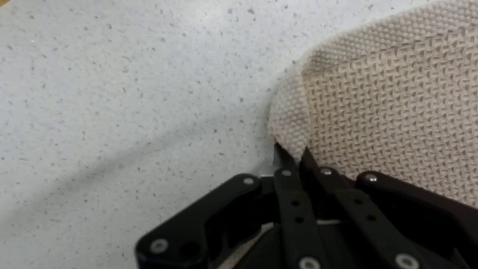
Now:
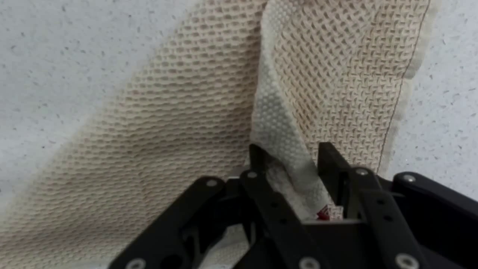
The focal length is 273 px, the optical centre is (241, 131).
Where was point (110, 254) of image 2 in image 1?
out of view
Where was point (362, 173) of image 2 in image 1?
on the gripper
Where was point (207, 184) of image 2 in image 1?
on the gripper
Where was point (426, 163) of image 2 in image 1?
out of view
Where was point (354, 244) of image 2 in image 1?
on the gripper
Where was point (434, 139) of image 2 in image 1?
out of view
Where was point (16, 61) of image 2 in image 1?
out of view
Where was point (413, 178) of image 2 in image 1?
on the gripper
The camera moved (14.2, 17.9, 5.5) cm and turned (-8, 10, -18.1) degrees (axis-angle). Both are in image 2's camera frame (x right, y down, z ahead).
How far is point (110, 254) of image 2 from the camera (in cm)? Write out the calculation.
In image 1: out of view, so can't triangulate
Depth by eye: about 21.1 cm
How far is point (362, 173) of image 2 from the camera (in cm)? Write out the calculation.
In image 1: it moves with the camera, so can't triangulate
Depth by eye: about 12.1 cm
